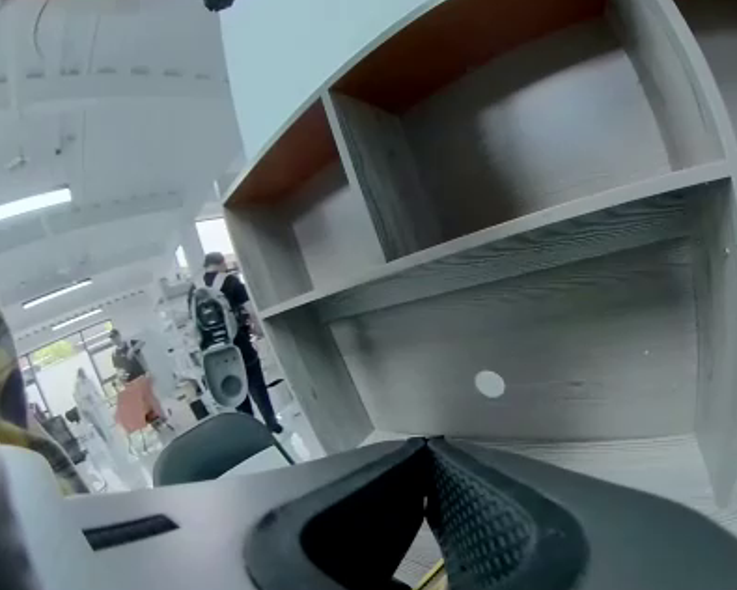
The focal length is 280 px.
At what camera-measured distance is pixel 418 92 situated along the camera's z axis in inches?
12.49

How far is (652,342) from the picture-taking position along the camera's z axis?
0.229 m

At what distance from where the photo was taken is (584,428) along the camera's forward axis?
12.18 inches

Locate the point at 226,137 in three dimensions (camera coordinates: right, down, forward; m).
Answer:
(-1.501, -1.576, 2.610)

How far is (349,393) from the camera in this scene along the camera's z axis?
0.596 meters

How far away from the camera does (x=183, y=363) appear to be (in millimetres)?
3984

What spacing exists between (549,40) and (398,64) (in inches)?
7.26

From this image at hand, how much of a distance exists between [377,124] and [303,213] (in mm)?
278

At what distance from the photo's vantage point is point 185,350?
3.796m

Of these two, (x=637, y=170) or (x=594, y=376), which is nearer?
(x=637, y=170)

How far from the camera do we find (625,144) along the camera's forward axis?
20.1 cm

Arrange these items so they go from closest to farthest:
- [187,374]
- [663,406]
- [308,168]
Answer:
[663,406] → [308,168] → [187,374]

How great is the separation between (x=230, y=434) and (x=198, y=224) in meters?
3.744

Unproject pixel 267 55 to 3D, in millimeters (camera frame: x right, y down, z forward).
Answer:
(-244, -514, 506)

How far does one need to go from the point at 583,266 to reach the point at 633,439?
0.884ft

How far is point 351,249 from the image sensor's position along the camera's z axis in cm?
50.2

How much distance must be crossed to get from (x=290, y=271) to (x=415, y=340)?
0.280 m

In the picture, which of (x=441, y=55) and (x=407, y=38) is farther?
(x=441, y=55)

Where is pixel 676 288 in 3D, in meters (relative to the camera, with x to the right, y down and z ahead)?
(0.337, -0.007, 0.197)

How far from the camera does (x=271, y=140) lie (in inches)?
14.27

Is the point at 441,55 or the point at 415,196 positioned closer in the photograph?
the point at 441,55

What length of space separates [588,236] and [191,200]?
429.2 cm

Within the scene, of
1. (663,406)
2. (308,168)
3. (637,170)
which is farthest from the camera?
(308,168)
